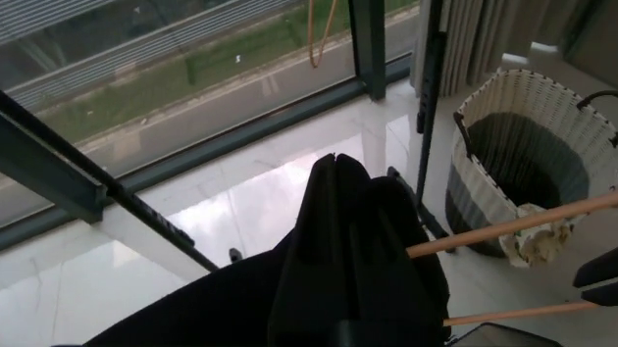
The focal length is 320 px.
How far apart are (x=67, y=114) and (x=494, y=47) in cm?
183.3

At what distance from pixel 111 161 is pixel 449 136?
152.8cm

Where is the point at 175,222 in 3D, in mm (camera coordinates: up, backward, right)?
(-211, -1380, -581)

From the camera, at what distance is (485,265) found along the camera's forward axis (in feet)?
3.573

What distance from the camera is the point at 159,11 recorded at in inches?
44.11

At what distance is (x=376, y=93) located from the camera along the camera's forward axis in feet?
5.162

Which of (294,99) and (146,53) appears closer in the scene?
(146,53)

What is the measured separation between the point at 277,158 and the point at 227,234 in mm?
409

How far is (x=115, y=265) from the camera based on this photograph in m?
1.312

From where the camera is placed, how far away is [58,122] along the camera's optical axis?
1253mm

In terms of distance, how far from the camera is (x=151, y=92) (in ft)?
4.322

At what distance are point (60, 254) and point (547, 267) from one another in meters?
1.903

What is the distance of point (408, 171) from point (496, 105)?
0.410 m

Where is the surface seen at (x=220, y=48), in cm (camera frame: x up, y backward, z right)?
(50.7, -129.9, -36.2)

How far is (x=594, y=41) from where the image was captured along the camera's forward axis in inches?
56.66

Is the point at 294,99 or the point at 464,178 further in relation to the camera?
the point at 294,99

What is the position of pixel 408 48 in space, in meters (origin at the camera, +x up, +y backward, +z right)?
(0.645, -1.662, 0.511)

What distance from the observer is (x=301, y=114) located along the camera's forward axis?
157.4cm

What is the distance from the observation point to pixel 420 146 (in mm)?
1399

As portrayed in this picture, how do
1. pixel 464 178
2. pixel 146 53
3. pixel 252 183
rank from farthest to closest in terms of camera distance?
pixel 252 183 → pixel 146 53 → pixel 464 178

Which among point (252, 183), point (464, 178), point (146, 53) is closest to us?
point (464, 178)

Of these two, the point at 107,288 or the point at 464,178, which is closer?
the point at 464,178

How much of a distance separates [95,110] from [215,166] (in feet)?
1.726
